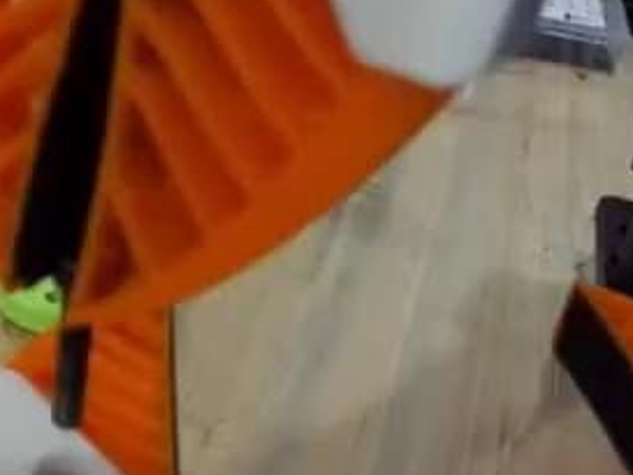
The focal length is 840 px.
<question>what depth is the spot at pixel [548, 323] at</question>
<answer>~49.3 centimeters</answer>
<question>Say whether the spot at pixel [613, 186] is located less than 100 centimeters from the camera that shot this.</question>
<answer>Yep</answer>
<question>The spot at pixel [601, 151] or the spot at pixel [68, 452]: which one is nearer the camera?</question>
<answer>The spot at pixel [68, 452]</answer>
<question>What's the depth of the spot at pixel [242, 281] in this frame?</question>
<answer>~47.1 centimeters</answer>
